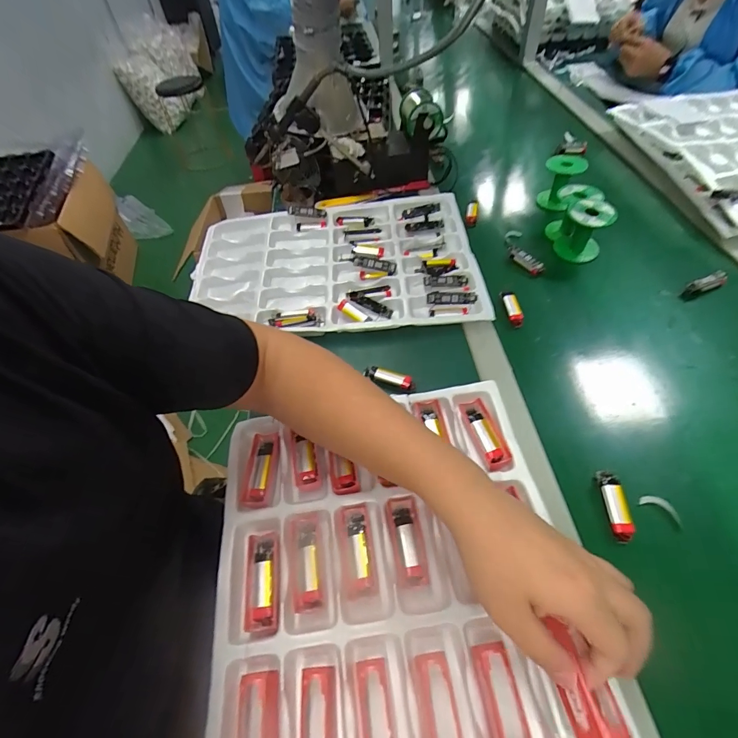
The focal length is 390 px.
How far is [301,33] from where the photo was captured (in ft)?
2.177

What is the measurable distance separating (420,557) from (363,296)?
0.364 m

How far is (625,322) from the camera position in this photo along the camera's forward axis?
1.864ft

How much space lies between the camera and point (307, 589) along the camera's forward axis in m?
0.352

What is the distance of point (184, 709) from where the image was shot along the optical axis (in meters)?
0.369

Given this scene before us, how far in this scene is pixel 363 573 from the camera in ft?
1.175

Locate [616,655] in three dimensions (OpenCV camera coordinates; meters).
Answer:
(0.162, 0.188, 0.258)

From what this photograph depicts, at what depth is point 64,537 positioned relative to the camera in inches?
15.16

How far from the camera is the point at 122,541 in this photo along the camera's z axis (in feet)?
1.319

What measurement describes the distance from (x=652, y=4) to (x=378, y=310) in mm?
1412

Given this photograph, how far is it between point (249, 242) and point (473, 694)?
0.705 metres

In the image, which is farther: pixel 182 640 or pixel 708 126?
pixel 708 126

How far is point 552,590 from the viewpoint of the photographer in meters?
0.259

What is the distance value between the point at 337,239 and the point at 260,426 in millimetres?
399

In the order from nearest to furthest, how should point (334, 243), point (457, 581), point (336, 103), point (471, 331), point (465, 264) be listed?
point (457, 581) < point (471, 331) < point (465, 264) < point (334, 243) < point (336, 103)

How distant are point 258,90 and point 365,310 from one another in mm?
1817

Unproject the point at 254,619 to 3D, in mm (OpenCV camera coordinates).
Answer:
(-100, 217, 341)

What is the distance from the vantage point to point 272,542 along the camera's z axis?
1.249 feet

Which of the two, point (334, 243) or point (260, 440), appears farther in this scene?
point (334, 243)

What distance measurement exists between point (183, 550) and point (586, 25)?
6.054 ft

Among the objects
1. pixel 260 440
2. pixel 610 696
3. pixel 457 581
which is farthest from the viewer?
pixel 260 440

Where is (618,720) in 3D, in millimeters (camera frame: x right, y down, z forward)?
(160, 225, 252)

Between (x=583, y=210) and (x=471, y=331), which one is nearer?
(x=471, y=331)
